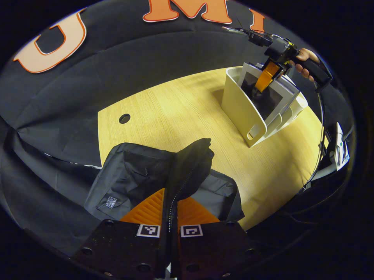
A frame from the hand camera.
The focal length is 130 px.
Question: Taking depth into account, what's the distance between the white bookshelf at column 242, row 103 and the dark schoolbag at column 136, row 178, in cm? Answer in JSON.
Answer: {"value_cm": 43.8}

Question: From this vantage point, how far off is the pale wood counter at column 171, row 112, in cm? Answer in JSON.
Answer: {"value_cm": 51.9}

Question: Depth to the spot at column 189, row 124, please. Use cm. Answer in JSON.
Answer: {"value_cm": 48.9}

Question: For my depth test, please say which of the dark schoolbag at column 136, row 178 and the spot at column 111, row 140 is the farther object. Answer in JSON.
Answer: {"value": "spot at column 111, row 140"}

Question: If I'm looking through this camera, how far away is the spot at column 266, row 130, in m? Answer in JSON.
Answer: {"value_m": 0.318}

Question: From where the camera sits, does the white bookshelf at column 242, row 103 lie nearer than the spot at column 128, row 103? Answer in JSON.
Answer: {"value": true}

